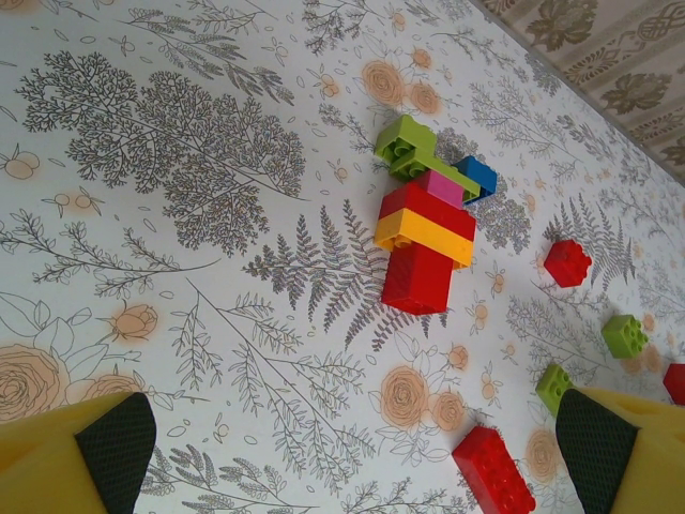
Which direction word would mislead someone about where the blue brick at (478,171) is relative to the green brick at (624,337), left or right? right
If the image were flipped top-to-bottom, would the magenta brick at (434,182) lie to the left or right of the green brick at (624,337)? left
